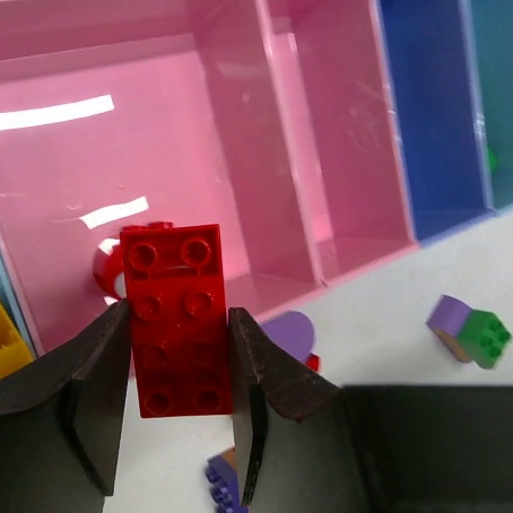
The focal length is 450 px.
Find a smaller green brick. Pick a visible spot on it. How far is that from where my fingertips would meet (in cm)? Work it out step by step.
Where the fingertips would meet: pixel (180, 316), depth ≈ 14.9 cm
Smaller green brick: pixel (484, 336), depth ≈ 36.1 cm
Forward = object depth − fingertip depth = 36.1 − 14.9 = 21.2 cm
Right of the fingertips ≈ 24.2 cm
Down from the fingertips ≈ 4.1 cm
Straight-line distance = √(forward² + right² + down²) = √(21.2² + 24.2² + 4.1²) = 32.4 cm
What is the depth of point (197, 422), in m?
0.30
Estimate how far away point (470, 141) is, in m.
0.29
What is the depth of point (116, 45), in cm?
25.6
